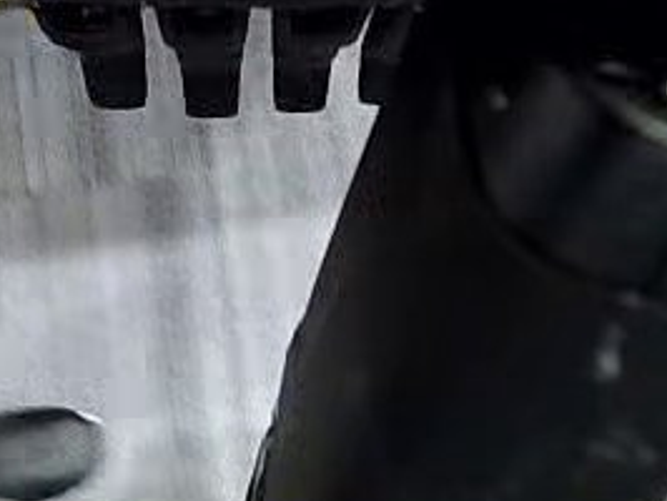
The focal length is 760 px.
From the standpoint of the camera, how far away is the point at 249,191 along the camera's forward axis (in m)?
0.632

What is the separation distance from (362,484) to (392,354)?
14 millimetres

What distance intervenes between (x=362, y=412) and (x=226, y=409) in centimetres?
55.6

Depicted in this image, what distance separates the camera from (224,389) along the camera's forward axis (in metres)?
0.604

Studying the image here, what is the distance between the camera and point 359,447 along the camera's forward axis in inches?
2.58

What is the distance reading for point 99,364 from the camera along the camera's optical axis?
1.943 feet

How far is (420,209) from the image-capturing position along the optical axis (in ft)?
0.181

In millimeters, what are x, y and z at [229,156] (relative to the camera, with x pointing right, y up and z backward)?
(-88, 79, -633)

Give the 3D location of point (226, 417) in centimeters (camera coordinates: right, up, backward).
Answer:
(-8.5, -13.2, -60.1)

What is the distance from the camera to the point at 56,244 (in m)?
0.602

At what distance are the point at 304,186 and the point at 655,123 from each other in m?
0.598

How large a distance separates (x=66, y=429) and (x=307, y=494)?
1.835 feet

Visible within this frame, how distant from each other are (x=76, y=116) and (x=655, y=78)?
62.8cm

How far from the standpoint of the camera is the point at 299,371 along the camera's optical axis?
0.074 meters

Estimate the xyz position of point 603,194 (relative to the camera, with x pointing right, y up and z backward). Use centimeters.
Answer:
(1.6, 0.3, -4.7)

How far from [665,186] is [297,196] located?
595 mm

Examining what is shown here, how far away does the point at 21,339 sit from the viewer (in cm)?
58.7

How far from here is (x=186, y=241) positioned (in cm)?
61.7
